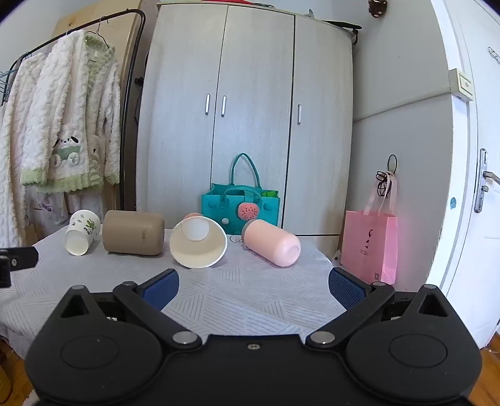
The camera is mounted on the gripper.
* **the pink cup at column 273, row 243 breadth (centimetres):** 5.6
* **farther from viewpoint the pink bag vs the leaf-print cup at column 84, row 227:** pink bag
* **depth to the pink cup at column 273, row 243 (centimetres):** 37.7
